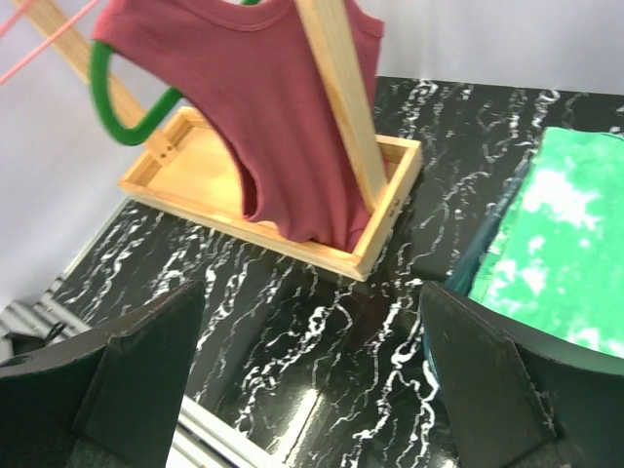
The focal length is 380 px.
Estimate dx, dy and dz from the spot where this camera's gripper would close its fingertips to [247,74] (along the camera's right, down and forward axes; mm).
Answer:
(-59, -163, 184)

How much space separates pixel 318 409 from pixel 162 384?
0.426m

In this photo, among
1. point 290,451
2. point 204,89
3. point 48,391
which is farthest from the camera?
point 290,451

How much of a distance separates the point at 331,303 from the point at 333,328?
0.037 m

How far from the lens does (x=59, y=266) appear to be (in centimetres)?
82.1

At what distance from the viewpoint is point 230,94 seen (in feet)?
1.065

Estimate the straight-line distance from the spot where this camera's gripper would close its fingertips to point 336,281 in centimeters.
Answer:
43.5

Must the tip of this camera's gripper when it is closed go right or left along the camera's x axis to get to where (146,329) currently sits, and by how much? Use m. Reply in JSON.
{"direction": "left", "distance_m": 0.042}

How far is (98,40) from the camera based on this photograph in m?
0.227

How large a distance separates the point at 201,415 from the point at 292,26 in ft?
1.656

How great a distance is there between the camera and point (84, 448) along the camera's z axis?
7.3 centimetres

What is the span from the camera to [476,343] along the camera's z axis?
0.320 feet

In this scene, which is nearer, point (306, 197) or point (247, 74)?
point (247, 74)

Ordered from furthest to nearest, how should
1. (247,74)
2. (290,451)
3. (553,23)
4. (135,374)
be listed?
(553,23) > (290,451) > (247,74) > (135,374)

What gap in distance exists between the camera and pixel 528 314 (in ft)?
1.194

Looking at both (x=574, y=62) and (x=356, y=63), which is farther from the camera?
(x=574, y=62)

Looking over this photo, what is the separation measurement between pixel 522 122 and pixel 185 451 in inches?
28.33

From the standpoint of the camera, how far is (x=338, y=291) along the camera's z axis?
1.873ft

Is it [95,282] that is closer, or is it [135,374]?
[135,374]

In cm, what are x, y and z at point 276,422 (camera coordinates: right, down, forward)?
(-5.2, 24.3, 50.0)

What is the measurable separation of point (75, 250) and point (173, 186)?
0.250 metres

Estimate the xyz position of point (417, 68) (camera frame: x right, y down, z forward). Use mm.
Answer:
(200, -333, 745)

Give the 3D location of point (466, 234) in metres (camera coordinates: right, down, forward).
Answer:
(0.220, -0.005, 0.555)

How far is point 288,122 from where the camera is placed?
399 mm

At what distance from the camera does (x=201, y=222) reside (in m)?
0.723

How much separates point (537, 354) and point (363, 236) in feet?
1.539

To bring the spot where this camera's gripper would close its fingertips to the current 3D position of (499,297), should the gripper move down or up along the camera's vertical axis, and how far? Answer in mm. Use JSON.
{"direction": "down", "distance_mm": 40}
